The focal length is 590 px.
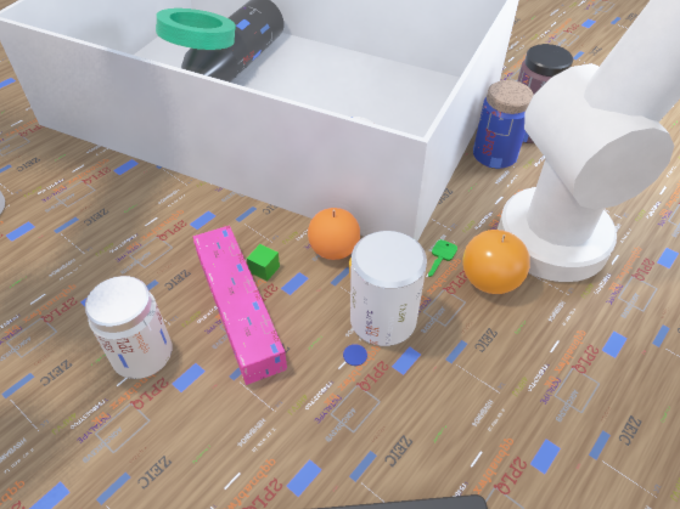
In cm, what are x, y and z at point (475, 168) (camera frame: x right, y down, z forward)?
(19.0, -12.2, 82.8)

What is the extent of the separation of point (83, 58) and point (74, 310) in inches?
12.52

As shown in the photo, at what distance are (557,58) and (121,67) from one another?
56.1 cm

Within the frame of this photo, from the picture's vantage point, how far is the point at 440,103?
924mm

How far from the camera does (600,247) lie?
68.4 cm

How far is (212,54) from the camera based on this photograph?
0.886 m

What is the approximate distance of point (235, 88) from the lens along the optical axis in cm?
65.9

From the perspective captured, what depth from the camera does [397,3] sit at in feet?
3.052

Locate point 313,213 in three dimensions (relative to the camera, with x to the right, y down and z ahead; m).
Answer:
(-0.034, -0.053, 0.754)

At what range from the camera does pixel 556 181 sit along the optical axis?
63.2 cm

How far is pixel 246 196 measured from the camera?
79.0 cm

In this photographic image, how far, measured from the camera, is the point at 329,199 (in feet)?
2.370

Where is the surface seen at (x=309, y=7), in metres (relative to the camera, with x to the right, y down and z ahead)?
(-0.052, -0.423, 1.006)

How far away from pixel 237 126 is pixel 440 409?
39.7 centimetres

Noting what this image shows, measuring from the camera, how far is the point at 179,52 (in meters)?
1.021

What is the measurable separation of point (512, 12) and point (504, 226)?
0.342 metres

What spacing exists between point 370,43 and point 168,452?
73.7 cm
